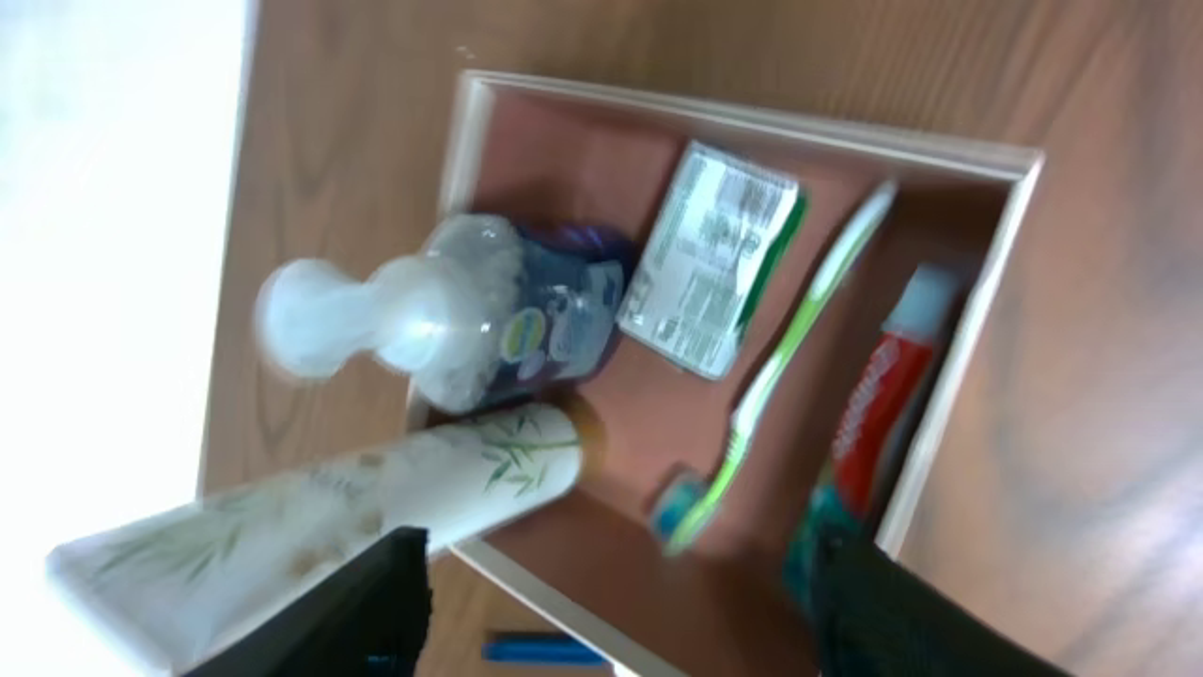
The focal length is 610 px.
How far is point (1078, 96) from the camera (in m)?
0.209
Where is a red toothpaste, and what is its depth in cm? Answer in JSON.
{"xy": [886, 405], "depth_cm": 22.1}
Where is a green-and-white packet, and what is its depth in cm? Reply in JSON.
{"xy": [711, 258], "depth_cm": 25.4}
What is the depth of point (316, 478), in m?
0.212
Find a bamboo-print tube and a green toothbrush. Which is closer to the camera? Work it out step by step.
Bamboo-print tube: at (341, 525), depth ≈ 19.1 cm
Green toothbrush: at (777, 365), depth ≈ 25.9 cm
Compare the depths: 19.1 < 25.9
Answer: bamboo-print tube
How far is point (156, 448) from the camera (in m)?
0.516
